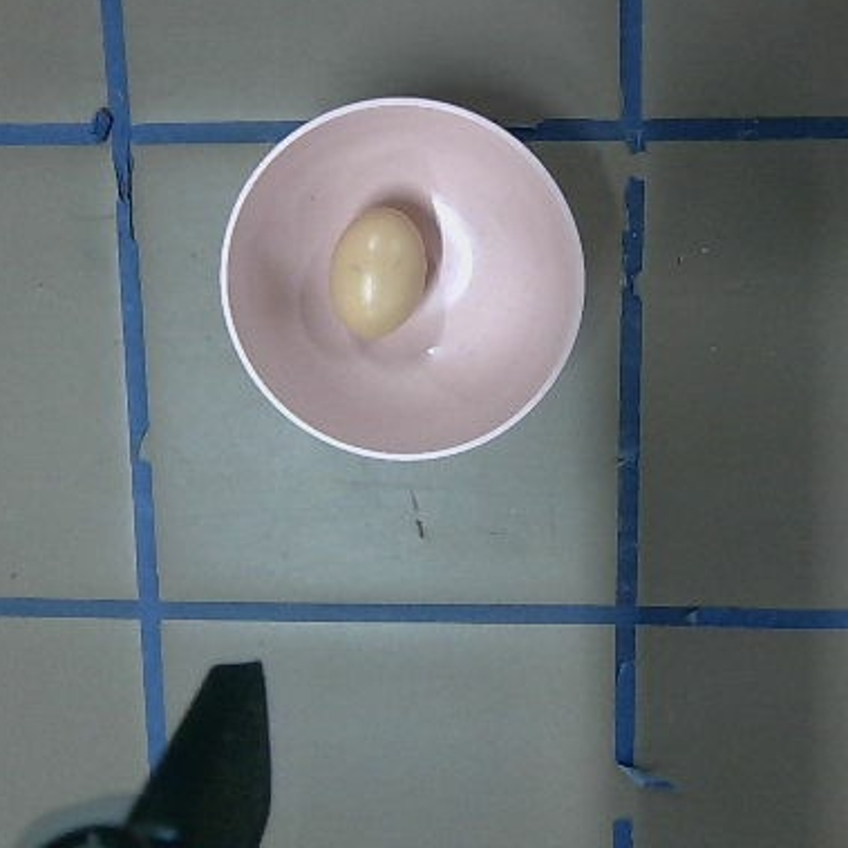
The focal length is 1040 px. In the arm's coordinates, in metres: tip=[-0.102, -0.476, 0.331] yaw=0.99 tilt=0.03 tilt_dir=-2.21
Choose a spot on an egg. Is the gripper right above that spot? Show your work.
Egg: at (374, 267)
Where the gripper would land: (550, 386)
Offset right in the picture ≈ -0.074 m
Offset up in the picture ≈ 0.047 m
Picture right, in the arm's axes = (cos(yaw), sin(yaw)) = (cos(0.99), sin(0.99)) = (0.549, 0.836)
Picture up, in the arm's axes = (-sin(yaw), cos(yaw)) = (-0.836, 0.549)
Move = offset right × picture right + offset up × picture up = -0.074 × (0.549, 0.836) + 0.047 × (-0.836, 0.549) = (-0.080, -0.036) m
New position = tip + move = (-0.102, -0.476) + (-0.080, -0.036) = (-0.182, -0.512) m
Length of the move = √((-0.080)² + (-0.036)²) = 0.088 m
Lined up (within 0.02 m)? 0.088 ≥ 0.02, so no
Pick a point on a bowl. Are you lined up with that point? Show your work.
Bowl: at (491, 334)
Where the gripper would land: (550, 386)
Offset right in the picture ≈ -0.025 m
Offset up in the picture ≈ 0.015 m
Picture right, in the arm's axes = (cos(yaw), sin(yaw)) = (cos(0.99), sin(0.99)) = (0.549, 0.836)
Picture up, in the arm's axes = (-sin(yaw), cos(yaw)) = (-0.836, 0.549)
Move = offset right × picture right + offset up × picture up = -0.025 × (0.549, 0.836) + 0.015 × (-0.836, 0.549) = (-0.026, -0.013) m
New position = tip + move = (-0.102, -0.476) + (-0.026, -0.013) = (-0.128, -0.489) m
Length of the move = √((-0.026)² + (-0.013)²) = 0.029 m
Lined up (within 0.02 m)? 0.029 ≥ 0.02, so no
